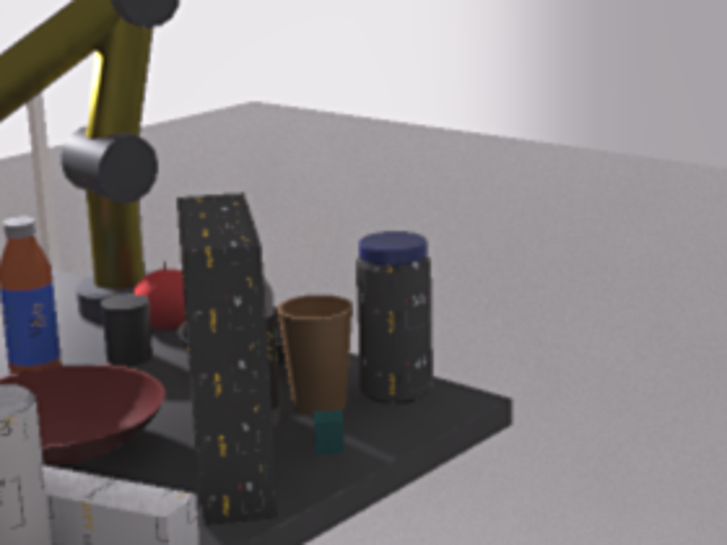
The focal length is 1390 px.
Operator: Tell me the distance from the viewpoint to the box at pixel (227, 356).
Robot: 1.05 meters
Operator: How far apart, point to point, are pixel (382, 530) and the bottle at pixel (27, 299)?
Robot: 1.68 meters
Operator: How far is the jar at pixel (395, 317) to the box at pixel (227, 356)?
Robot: 0.26 meters
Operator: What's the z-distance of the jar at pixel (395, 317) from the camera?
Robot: 1.27 meters
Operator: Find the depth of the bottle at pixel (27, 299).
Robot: 1.37 meters
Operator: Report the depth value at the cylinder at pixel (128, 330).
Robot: 1.40 meters
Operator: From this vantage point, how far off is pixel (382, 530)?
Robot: 2.93 meters
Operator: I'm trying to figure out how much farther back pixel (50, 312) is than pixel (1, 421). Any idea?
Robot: 0.41 meters
